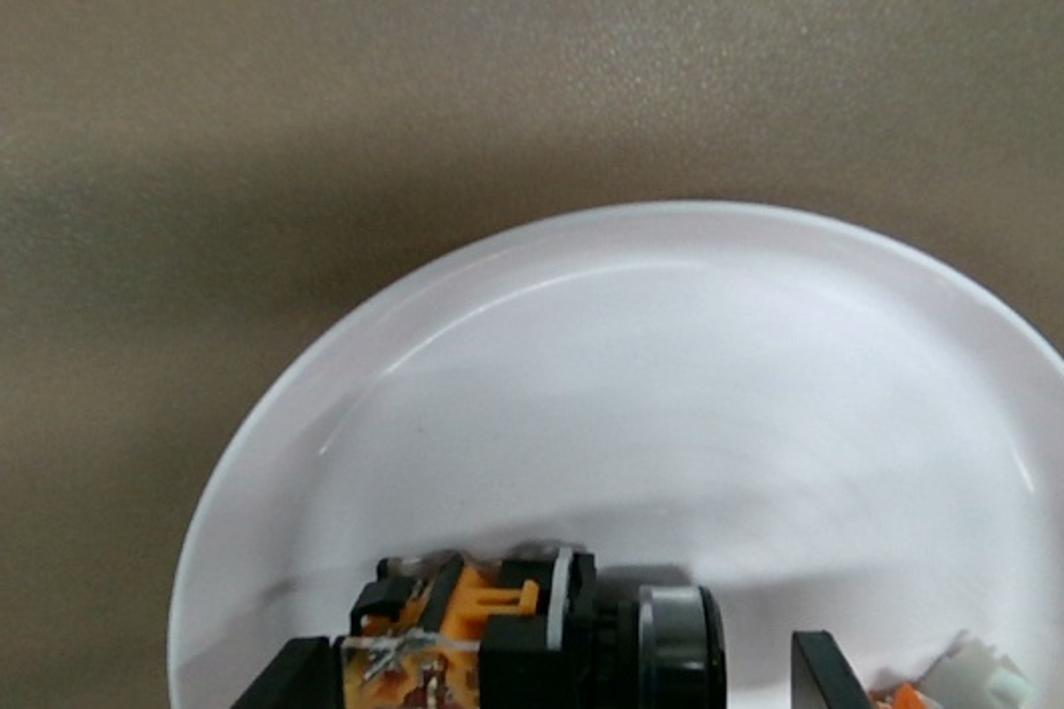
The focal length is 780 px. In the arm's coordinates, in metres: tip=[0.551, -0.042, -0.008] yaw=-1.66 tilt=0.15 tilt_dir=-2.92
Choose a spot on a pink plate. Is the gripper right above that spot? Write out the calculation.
Pink plate: pixel (771, 362)
Where the gripper would land: (561, 647)
Gap right in the picture ≈ 0.042 m
Gap up in the picture ≈ 0.063 m
Picture right, in the arm's axes = (cos(yaw), sin(yaw)) = (cos(-1.66), sin(-1.66)) = (-0.089, -0.996)
Picture up, in the arm's axes = (-sin(yaw), cos(yaw)) = (0.996, -0.089)
Move = gap right * picture right + gap up * picture up = 0.042 * (-0.089, -0.996) + 0.063 * (0.996, -0.089) = (0.059, -0.047) m
New position = tip + move = (0.551, -0.042) + (0.059, -0.047) = (0.610, -0.089) m
Distance to move = sqrt(0.059^2 + (-0.047)^2) = 0.075 m
Lined up (within 0.02 m)? 0.075 >= 0.02, so no
